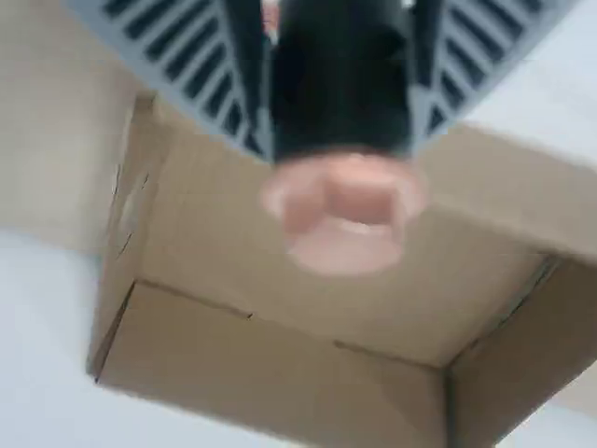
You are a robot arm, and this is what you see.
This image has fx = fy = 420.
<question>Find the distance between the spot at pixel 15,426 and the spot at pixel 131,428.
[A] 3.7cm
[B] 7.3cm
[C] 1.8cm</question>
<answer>B</answer>
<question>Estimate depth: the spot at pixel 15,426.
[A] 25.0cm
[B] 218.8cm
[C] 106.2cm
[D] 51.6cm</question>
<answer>A</answer>
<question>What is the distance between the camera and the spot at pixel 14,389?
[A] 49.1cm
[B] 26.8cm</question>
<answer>B</answer>
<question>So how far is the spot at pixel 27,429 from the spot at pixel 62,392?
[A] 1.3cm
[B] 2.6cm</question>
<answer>B</answer>
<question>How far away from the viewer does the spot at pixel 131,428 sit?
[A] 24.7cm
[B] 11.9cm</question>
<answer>A</answer>
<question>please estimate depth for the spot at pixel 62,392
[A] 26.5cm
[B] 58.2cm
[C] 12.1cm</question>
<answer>A</answer>
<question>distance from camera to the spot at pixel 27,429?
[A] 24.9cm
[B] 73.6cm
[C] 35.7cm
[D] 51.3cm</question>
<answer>A</answer>
